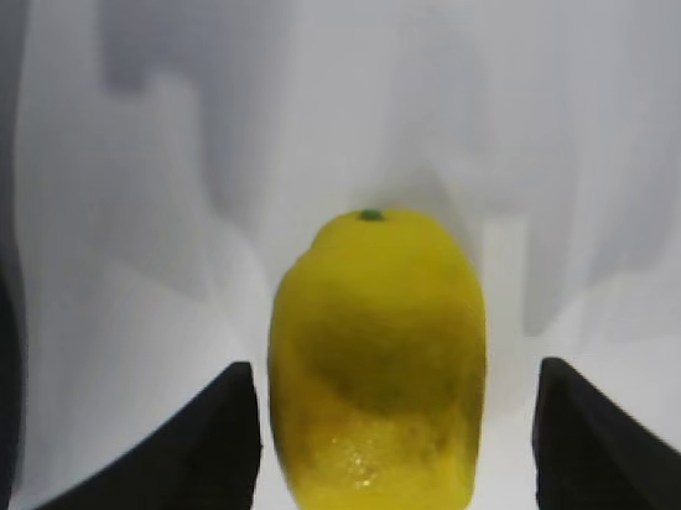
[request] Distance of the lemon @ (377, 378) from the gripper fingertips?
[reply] 1.0 cm
